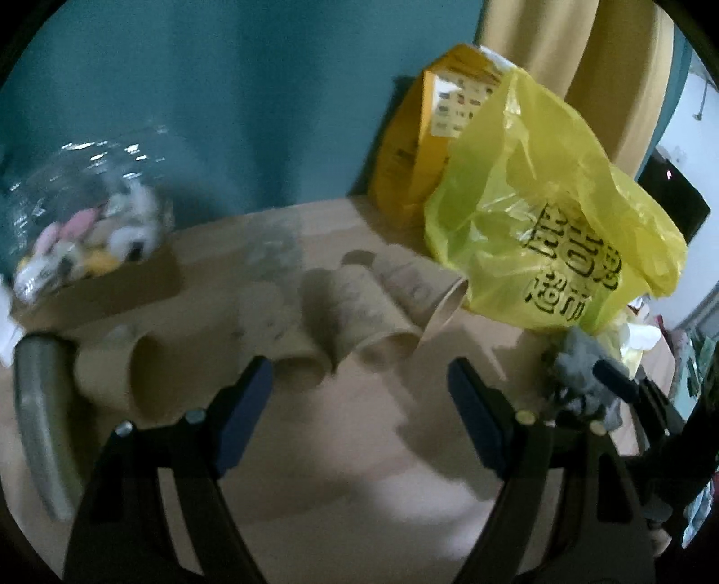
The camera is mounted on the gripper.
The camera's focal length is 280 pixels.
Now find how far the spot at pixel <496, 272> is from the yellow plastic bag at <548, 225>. The estimated distance from the spot at pixel <496, 272> to the yellow plastic bag at <548, 225> is 3.3 inches.
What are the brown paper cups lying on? The cups are lying on a light-coloured tabletop.
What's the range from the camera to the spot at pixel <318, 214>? The distance between the lens and the spot at pixel <318, 214> is 14.6 inches.
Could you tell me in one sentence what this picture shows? Dark gripper fingers reach over a light tabletop holding several tipped-over paper cups, a yellow plastic bag, an orange package and a clear bag of small colourful items, with a blue-green surface behind.
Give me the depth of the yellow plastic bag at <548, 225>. The distance between the lens and the yellow plastic bag at <548, 225> is 9.7 inches.
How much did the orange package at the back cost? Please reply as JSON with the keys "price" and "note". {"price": null, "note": "The photo can't tell me what the orange package cost."}
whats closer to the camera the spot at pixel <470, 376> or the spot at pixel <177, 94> Of the two, the spot at pixel <470, 376> and the spot at pixel <177, 94>, the one nearest the camera is the spot at pixel <470, 376>.
